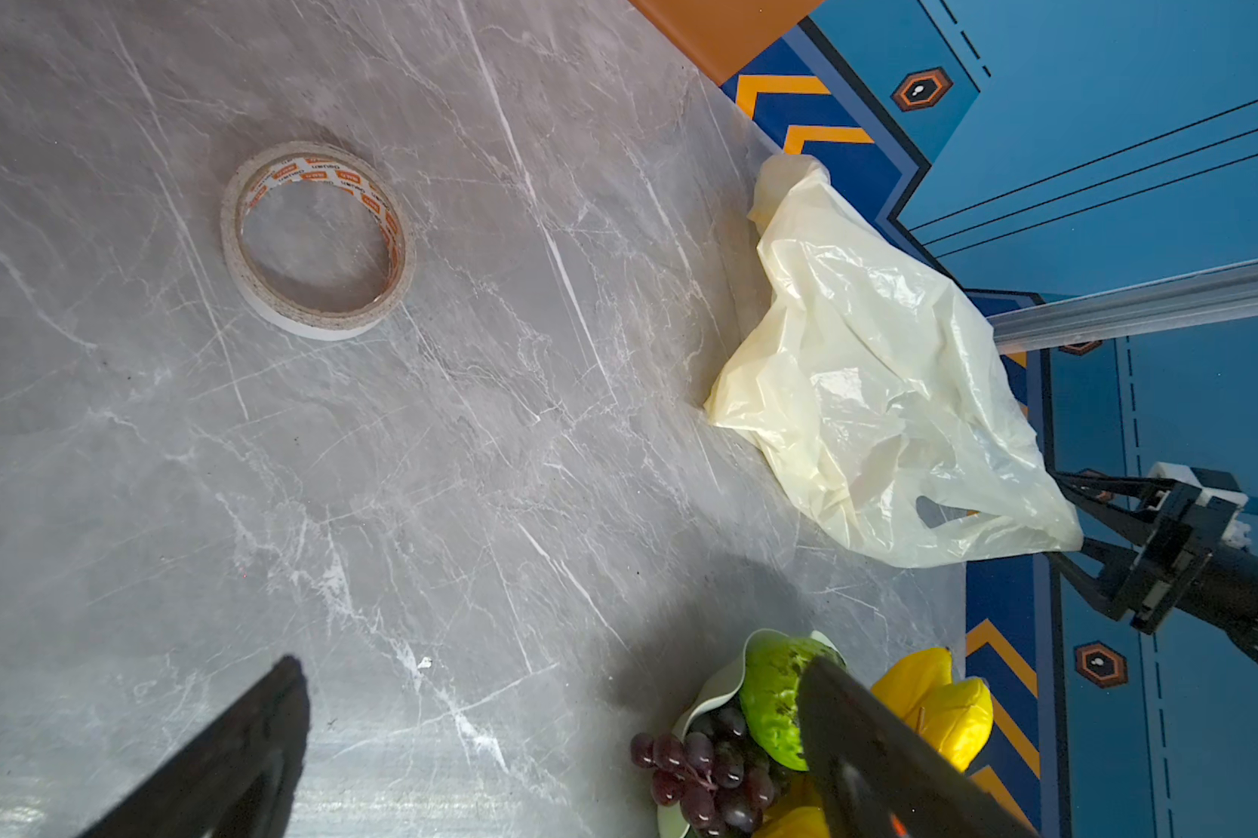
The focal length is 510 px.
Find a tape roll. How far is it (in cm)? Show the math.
Location: (299, 161)
Endpoints: (228, 268), (397, 215)
Apparent size = √((397 - 228)² + (268 - 215)²) = 177 px
True size ≈ 9.0 cm
Depth = focal length × true size / apparent size = 510 × 9.0 / 177 = 25.9 cm
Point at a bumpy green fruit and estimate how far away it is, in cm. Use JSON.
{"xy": [778, 661], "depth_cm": 31.8}
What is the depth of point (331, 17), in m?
0.30
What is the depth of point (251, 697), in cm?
7.9
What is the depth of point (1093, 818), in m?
0.56
